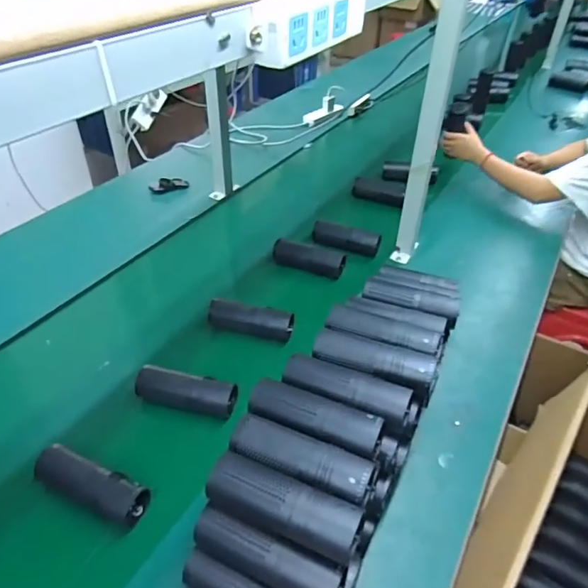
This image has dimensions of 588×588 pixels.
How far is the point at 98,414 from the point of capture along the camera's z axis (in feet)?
2.69

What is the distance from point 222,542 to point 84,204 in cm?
116.6

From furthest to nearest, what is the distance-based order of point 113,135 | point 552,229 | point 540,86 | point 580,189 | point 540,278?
point 540,86 → point 113,135 → point 552,229 → point 580,189 → point 540,278

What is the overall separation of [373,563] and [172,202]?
3.506 feet

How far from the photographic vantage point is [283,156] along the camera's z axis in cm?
160.7

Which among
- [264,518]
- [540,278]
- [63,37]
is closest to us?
[63,37]

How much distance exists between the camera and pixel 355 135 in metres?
1.98

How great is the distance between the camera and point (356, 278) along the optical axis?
45.58 inches

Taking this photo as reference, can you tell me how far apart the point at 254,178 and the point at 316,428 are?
1.08 meters

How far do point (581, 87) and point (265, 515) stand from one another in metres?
2.47

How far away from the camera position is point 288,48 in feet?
1.43

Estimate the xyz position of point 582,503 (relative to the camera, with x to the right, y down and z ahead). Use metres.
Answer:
(0.542, 0.394, 0.896)

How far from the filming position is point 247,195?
1.47 metres

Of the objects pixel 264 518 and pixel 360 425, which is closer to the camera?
pixel 264 518

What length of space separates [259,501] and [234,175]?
1172mm

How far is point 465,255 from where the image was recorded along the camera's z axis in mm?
1192

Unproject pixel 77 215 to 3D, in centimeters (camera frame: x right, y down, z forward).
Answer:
(-62.8, -22.7, 138.7)

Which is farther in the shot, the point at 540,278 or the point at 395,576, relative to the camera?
the point at 540,278

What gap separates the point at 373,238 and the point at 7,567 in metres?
0.92

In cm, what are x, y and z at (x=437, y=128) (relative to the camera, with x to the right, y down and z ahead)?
(28.5, -32.8, 94.9)

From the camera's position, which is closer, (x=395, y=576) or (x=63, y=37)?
(x=63, y=37)

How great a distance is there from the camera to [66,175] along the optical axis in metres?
2.06

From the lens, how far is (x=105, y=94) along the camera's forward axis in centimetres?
32.4
